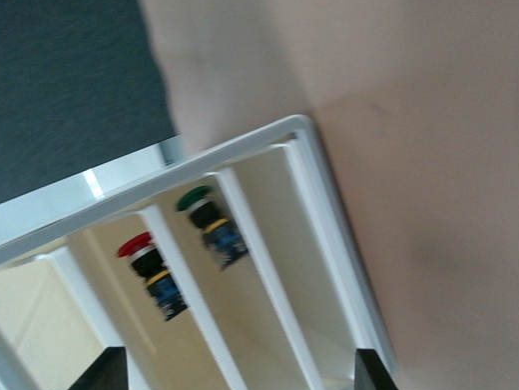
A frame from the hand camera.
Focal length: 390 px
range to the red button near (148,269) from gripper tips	191 mm
